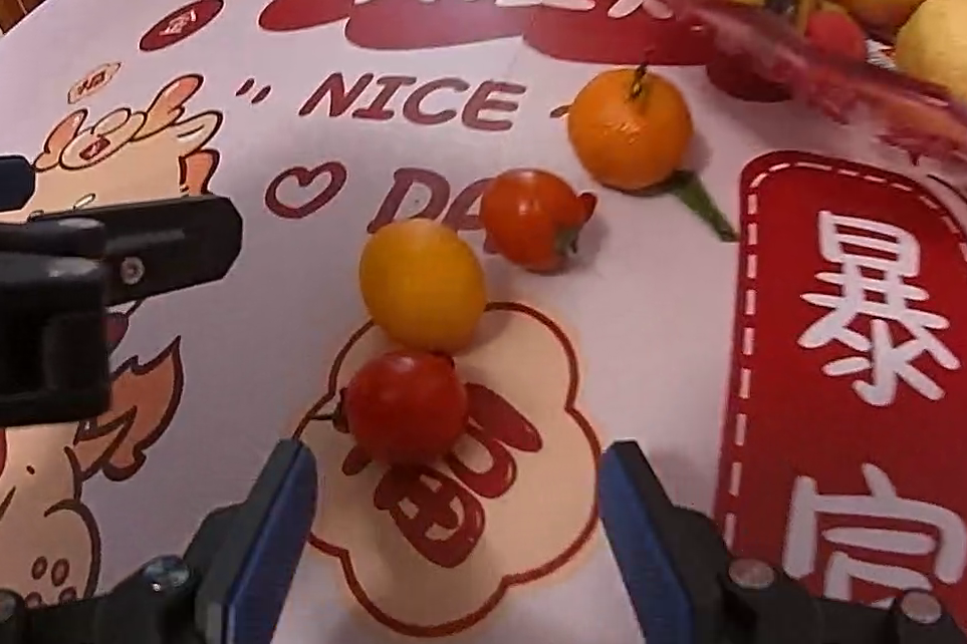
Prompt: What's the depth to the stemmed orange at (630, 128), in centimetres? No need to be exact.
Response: I'd estimate 17 centimetres.

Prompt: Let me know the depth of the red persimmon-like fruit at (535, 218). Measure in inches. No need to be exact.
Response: Maybe 6 inches.

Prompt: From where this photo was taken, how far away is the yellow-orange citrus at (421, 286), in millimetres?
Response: Estimated at 151 millimetres.

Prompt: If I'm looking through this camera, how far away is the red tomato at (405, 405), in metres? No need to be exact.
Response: 0.13 metres, roughly.

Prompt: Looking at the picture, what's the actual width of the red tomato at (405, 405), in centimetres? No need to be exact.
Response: That'd be about 3 centimetres.

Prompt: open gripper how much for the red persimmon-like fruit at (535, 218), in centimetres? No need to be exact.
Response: 3 centimetres

